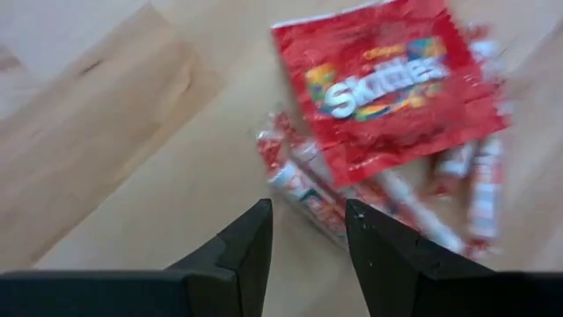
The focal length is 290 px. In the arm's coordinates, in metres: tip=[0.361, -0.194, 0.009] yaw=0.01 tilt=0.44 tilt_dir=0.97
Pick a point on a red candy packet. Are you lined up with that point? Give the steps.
Red candy packet: at (398, 99)
Where the gripper would land: (308, 209)
Gap right in the picture ≈ 0.035 m
Gap up in the picture ≈ 0.043 m
Picture right, in the arm's axes = (cos(yaw), sin(yaw)) = (cos(0.01), sin(0.01)) = (1.000, 0.010)
Picture up, in the arm's axes = (-sin(yaw), cos(yaw)) = (-0.010, 1.000)
Move = gap right × picture right + gap up × picture up = 0.035 × (1.000, 0.010) + 0.043 × (-0.010, 1.000) = (0.035, 0.043) m
Goal = tip + move = (0.361, -0.194) + (0.035, 0.043) = (0.396, -0.151) m
Distance to move = √(0.035² + 0.043²) = 0.055 m
Lined up (within 0.02 m)? 0.055 ≥ 0.02, so no
